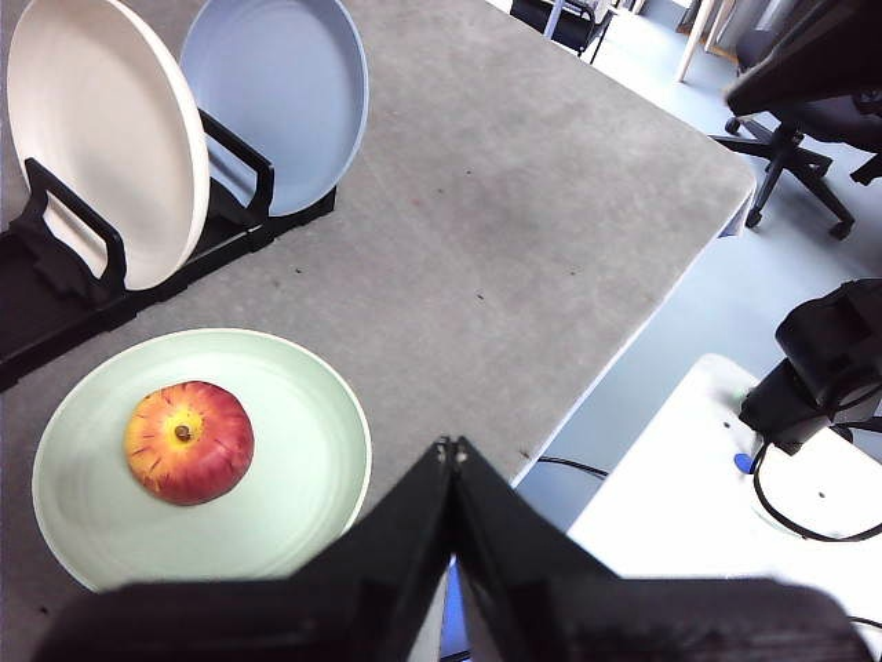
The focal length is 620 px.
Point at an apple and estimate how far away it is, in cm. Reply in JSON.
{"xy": [188, 430], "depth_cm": 39.0}
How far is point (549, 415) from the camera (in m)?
0.518
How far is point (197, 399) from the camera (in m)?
0.402
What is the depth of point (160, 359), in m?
0.445
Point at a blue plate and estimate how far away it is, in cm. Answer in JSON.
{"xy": [277, 68], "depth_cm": 54.8}
